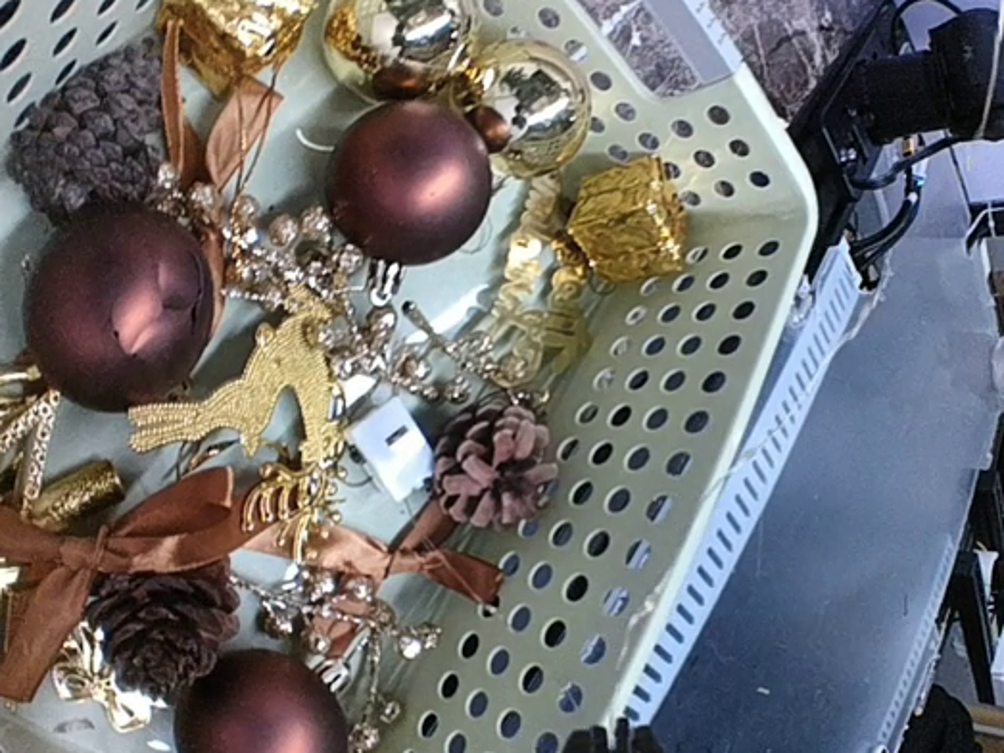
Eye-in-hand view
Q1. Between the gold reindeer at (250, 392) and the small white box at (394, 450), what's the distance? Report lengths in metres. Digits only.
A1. 0.048

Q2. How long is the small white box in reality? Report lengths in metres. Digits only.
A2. 0.028

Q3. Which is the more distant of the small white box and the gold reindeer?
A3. small white box

